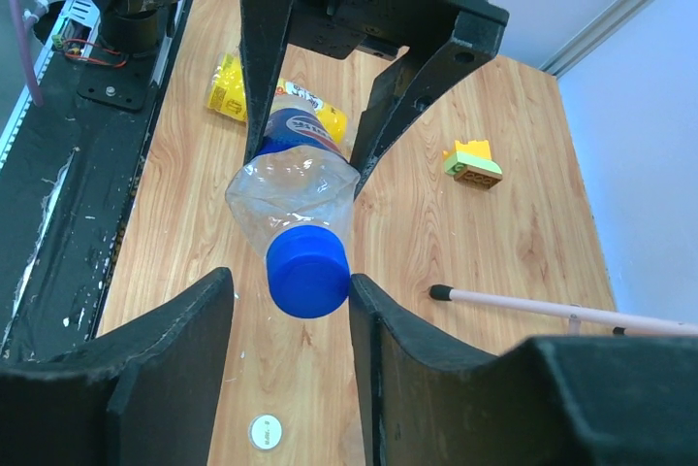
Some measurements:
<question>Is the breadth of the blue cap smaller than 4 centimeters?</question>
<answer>yes</answer>
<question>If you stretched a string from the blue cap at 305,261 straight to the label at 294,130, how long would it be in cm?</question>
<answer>11.3 centimeters</answer>
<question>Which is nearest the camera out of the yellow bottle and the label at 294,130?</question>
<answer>the label</answer>
